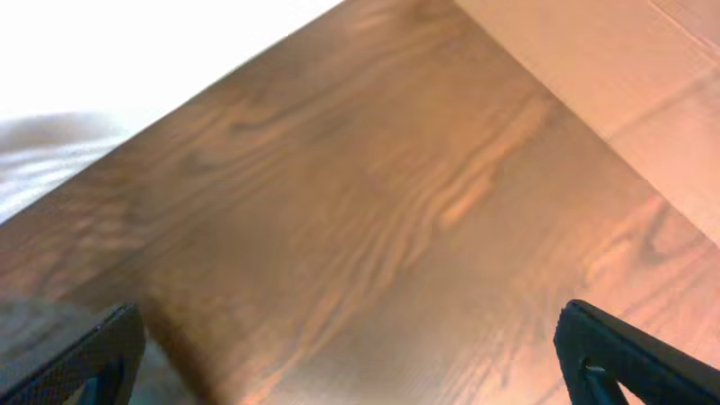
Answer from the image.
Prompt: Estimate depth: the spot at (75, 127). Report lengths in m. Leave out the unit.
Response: 0.400

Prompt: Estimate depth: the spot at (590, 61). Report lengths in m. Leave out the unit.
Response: 0.466

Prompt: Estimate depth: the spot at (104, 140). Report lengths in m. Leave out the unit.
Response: 0.441

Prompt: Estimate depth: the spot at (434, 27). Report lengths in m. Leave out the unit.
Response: 0.553

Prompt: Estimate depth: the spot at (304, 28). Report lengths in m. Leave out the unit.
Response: 0.534

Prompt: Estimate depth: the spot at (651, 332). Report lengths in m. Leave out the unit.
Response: 0.456

